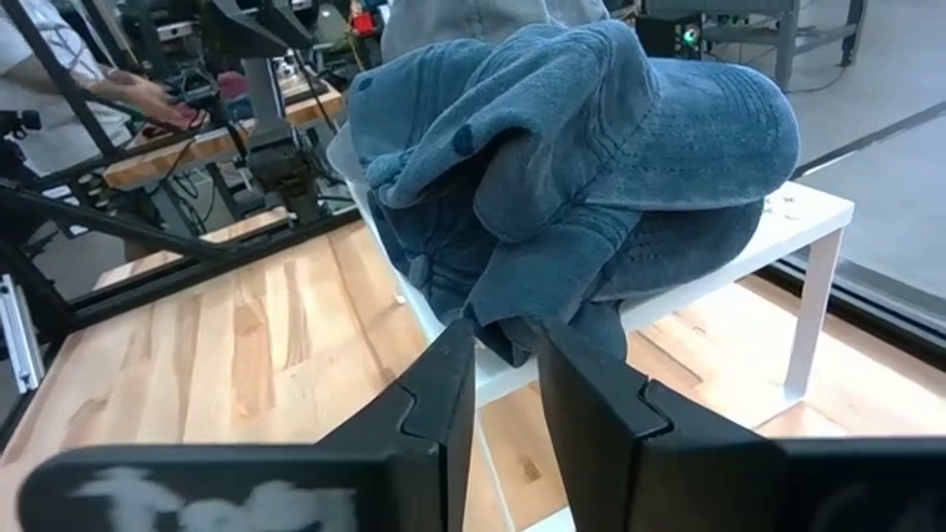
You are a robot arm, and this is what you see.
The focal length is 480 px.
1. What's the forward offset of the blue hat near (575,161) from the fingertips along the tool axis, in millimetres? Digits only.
69
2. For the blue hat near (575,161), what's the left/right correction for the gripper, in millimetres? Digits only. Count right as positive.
25
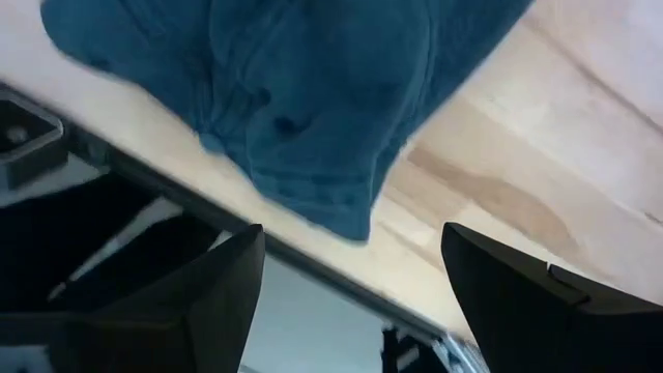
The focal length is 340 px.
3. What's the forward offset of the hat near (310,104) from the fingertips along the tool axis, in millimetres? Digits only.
57
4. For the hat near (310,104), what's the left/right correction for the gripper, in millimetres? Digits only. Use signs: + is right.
-19
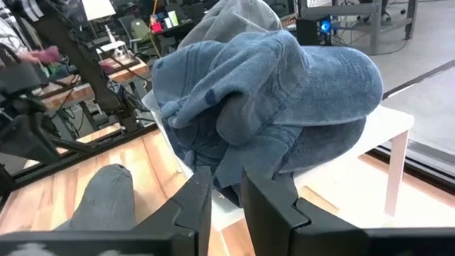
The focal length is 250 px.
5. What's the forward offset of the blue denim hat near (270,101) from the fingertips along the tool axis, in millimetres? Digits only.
72
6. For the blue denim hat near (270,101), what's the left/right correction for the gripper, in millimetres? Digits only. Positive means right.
32
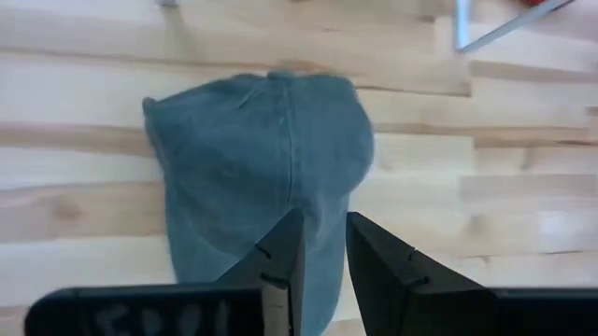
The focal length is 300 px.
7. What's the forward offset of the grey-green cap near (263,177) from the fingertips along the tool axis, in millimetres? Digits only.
61
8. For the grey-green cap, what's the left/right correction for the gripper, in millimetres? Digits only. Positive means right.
-32
